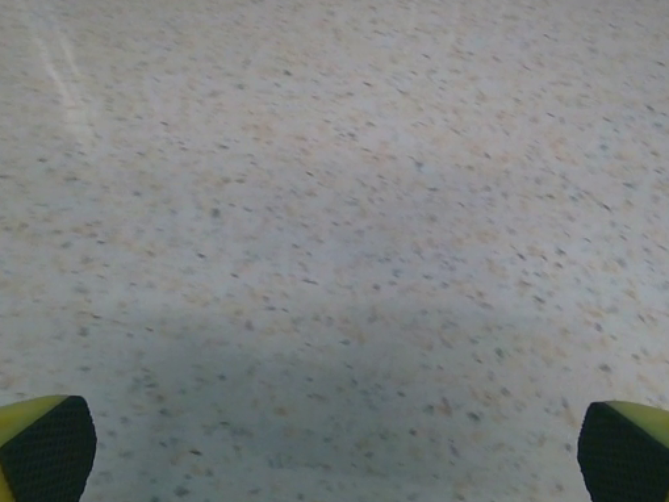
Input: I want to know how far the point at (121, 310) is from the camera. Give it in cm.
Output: 19.1 cm
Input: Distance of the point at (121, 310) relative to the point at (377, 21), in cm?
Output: 23.3 cm
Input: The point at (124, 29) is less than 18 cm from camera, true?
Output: No
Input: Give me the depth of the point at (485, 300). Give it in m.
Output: 0.195 m
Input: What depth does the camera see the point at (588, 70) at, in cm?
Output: 28.6 cm
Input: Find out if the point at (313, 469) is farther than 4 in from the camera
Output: Yes
